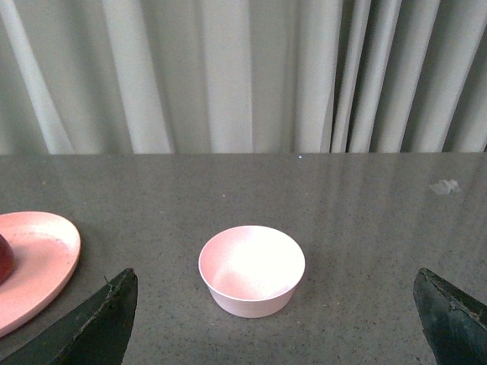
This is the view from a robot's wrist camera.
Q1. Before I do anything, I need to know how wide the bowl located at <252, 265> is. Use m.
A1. 0.118 m

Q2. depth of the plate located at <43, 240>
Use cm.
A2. 47.6 cm

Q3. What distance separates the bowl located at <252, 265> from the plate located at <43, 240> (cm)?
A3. 30.3 cm

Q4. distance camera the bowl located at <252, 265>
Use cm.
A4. 44.0 cm

